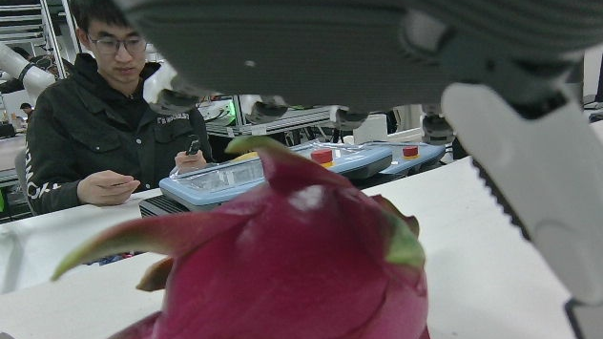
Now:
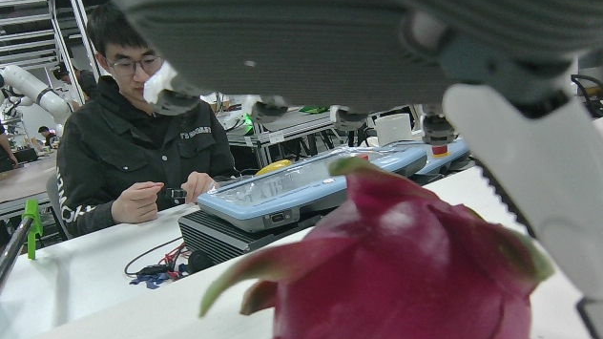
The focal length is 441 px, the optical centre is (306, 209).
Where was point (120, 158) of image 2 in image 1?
[92, 138]
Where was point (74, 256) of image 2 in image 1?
[33, 233]
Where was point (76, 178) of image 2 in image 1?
[45, 154]
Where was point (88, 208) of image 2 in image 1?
[54, 186]
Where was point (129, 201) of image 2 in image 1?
[97, 182]
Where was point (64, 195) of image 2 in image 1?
[31, 170]
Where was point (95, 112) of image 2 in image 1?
[71, 89]
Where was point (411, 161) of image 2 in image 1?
[375, 160]
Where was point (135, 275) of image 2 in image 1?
hidden
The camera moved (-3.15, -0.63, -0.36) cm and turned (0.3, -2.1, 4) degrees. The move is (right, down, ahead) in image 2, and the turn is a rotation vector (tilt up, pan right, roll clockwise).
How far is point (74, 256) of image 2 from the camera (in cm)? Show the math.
Match in image 1: (33, 233)
Lens distortion: small
Without the rotation = (33, 233) rotated by (-0.3, 2.1, -4) degrees = (57, 253)
Shift in x = 57 − 74 = -17 px
Pixels from centre = 57 − 306 = -249 px
Depth = (focal length × move right − pixels from centre × move ahead) / shift = (441 × (-3.15) − (-249) × (-0.36)) / (-17) = (-1389.15 − 89.64) / (-17) = -1478.79 / (-17) = 87.0 cm
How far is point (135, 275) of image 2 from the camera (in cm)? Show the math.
Match in image 1: hidden, so can't triangulate
Estimated depth ≈ 68.5 cm
